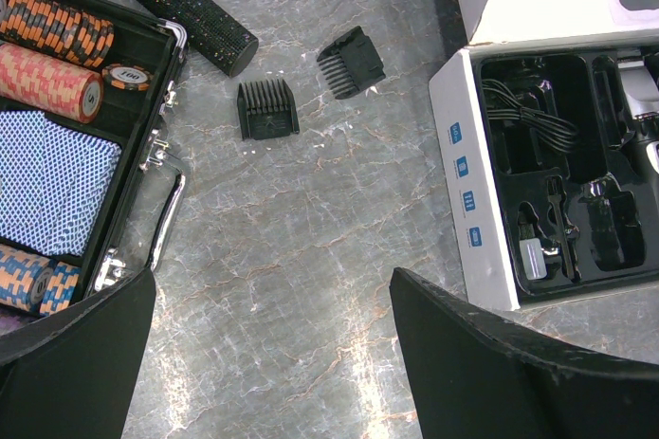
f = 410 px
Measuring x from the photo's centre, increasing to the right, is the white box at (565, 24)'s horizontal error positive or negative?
positive
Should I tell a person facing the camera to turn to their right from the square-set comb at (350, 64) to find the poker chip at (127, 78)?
yes
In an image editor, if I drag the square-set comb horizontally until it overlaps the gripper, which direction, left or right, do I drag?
left
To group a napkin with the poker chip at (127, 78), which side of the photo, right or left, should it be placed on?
left
